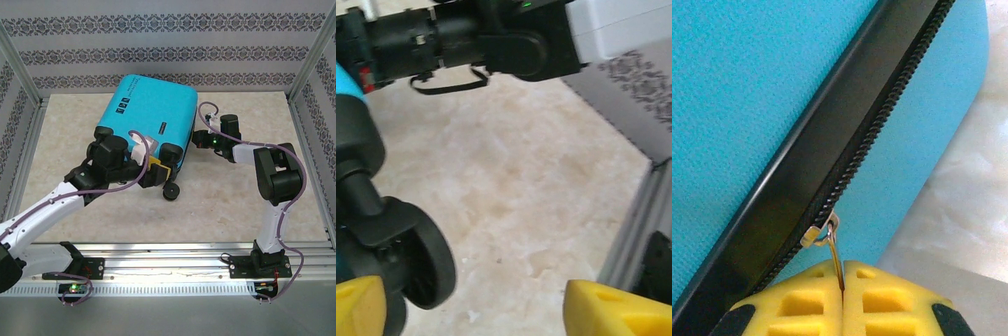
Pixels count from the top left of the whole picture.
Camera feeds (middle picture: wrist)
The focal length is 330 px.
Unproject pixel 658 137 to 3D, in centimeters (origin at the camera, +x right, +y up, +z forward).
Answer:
(30.3, 5.9, 68.3)

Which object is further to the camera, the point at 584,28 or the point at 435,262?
the point at 584,28

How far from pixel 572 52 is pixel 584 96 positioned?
1.548 ft

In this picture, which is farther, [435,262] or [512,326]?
[512,326]

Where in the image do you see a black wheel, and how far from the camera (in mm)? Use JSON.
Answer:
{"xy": [418, 260], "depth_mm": 151}

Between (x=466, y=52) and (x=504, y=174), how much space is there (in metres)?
0.200

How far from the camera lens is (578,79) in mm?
702

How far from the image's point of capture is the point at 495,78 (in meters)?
0.563

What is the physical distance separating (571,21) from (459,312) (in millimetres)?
280

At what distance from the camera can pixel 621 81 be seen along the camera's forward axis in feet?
2.172

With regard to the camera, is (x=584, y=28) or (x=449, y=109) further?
(x=449, y=109)

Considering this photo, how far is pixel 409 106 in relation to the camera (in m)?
0.442

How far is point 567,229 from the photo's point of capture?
45.8 centimetres

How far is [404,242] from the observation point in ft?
0.487

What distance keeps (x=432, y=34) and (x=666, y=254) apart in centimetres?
41.1

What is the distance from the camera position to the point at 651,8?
0.231 metres

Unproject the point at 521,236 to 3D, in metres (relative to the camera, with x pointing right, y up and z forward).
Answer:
(0.022, -0.086, 0.417)

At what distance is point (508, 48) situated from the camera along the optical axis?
0.877ft
